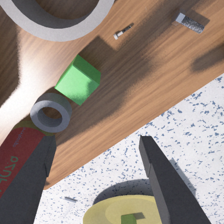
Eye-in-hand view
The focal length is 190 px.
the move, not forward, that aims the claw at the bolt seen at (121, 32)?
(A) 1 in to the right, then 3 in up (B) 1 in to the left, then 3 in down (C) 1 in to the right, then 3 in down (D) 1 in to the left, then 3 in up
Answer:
A
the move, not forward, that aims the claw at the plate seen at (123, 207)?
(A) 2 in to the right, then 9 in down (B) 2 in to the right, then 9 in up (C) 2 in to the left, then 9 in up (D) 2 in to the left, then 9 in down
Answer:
A
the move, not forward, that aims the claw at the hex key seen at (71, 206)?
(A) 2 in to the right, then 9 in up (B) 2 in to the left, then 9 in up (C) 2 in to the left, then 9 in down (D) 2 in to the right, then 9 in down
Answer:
C
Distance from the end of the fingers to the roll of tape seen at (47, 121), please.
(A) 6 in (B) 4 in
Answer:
B
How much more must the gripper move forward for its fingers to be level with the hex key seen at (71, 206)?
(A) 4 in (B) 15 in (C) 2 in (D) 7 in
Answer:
A
